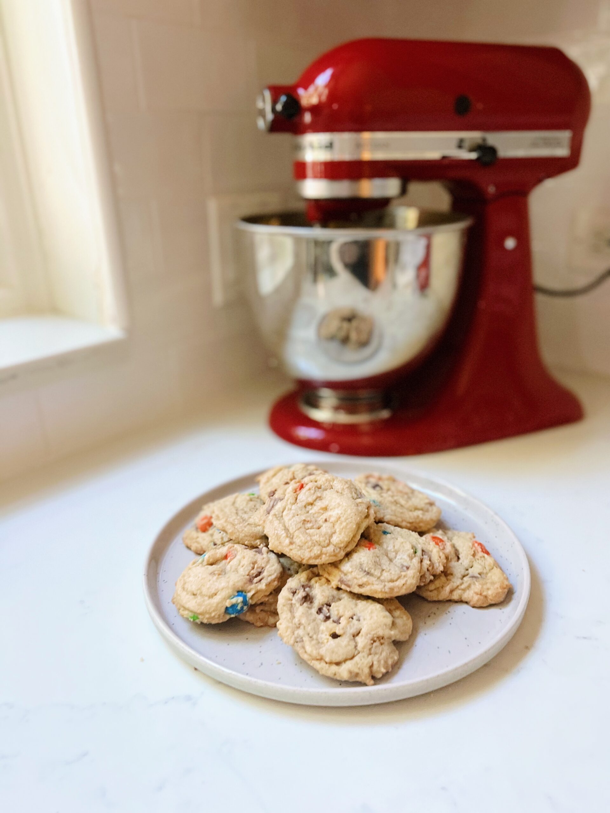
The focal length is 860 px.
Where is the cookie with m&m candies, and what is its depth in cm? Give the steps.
Pixel: (226, 583)
Endpoints: (176, 605), (278, 559)
Apparent size = √((278 − 176)² + (605 − 559)²) = 112 px
True size ≈ 6.6 cm
Depth = focal length × true size ÷ apparent size = 860 × 6.6 ÷ 112 = 50.7 cm
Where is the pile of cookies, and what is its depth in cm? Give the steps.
Pixel: (331, 566)
Endpoints: (194, 561), (504, 575)
Apparent size = √((504 − 194)² + (575 − 561)²) = 310 px
True size ≈ 18.4 cm
Depth = focal length × true size ÷ apparent size = 860 × 18.4 ÷ 310 = 51.0 cm
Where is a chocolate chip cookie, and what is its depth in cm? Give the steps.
Pixel: (339, 628)
Endpoints: (279, 598), (398, 657)
Apparent size = √((398 − 279)² + (657 − 598)²) = 133 px
True size ≈ 7.3 cm
Depth = focal length × true size ÷ apparent size = 860 × 7.3 ÷ 133 = 47.2 cm
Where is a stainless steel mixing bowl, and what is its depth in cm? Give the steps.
Pixel: (351, 298)
Endpoints: (268, 347), (470, 224)
Apparent size = √((470 − 268)² + (347 − 224)²) = 237 px
True size ≈ 19.5 cm
Depth = focal length × true size ÷ apparent size = 860 × 19.5 ÷ 237 = 70.8 cm
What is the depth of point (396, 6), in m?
0.94
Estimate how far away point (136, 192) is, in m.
0.74
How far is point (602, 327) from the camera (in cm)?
89.7
